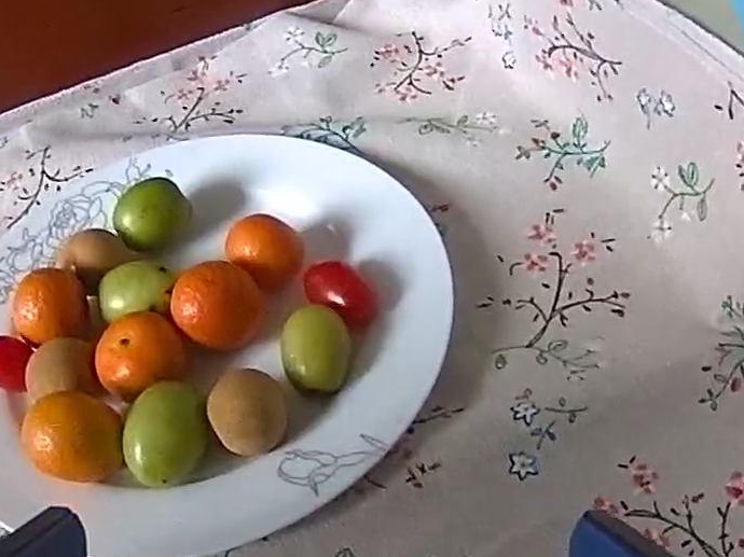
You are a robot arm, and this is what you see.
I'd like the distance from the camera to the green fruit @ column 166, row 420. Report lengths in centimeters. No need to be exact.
The camera is 25 centimeters from the green fruit @ column 166, row 420.
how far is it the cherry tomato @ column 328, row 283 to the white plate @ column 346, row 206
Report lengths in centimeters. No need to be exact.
About 5 centimeters apart.
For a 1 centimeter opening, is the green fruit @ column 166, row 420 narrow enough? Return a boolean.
False
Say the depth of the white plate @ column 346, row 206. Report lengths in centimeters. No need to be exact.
Close to 33 centimeters.
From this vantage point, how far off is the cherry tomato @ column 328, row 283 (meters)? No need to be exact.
The cherry tomato @ column 328, row 283 sits about 0.29 meters away.
